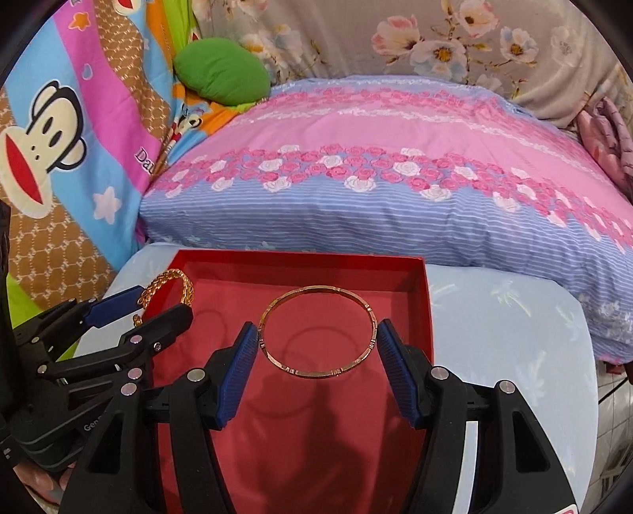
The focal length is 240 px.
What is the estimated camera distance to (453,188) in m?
0.25

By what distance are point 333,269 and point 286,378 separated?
3.95 inches

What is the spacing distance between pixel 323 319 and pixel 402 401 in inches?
5.45

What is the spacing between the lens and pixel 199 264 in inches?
9.49

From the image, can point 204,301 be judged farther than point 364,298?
Yes

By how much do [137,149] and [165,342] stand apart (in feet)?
1.44

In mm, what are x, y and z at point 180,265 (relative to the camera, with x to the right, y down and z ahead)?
(-147, -1, 235)

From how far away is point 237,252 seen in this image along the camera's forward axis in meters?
0.22

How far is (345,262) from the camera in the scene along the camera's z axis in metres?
0.21

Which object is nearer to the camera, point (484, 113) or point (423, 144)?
point (423, 144)

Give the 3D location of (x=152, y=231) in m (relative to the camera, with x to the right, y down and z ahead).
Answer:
(-0.300, -0.063, 0.368)

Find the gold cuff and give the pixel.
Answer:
(174, 277)

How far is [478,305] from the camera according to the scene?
0.19m

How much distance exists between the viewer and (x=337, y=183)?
0.939 feet

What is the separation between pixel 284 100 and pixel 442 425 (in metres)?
0.80

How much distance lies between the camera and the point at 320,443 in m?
0.14

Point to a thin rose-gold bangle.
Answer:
(317, 370)

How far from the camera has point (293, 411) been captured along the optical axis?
163mm

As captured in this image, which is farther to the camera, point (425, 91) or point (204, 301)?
point (425, 91)
